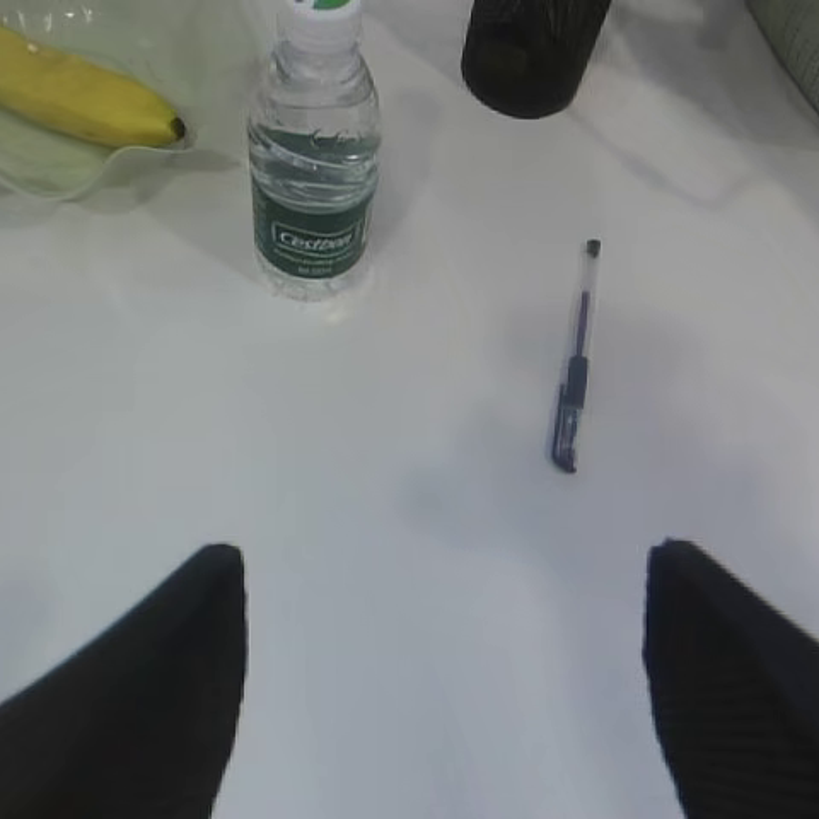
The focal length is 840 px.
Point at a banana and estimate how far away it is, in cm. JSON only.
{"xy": [31, 75], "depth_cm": 45.0}
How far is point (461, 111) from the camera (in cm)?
53.7
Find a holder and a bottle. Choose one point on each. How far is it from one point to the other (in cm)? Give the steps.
Holder: pixel (534, 41), depth: about 49.9 cm
Bottle: pixel (311, 171), depth: about 36.7 cm
Offset across the image: about 15.8 cm
Depth offset = 49.9 - 36.7 = 13.2 cm
Distance = sqrt(offset across the image^2 + depth offset^2) = sqrt(15.8^2 + 13.2^2) = 20.6 cm
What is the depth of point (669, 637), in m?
0.107
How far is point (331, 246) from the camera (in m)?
0.410
